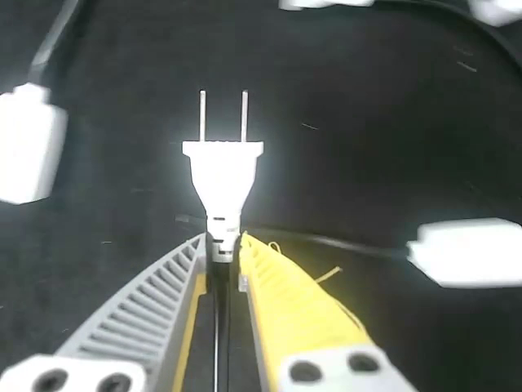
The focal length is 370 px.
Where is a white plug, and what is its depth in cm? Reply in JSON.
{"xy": [33, 126], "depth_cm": 18.9}
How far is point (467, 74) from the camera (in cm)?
20.1
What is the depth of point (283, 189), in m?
0.205
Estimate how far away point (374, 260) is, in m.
0.211
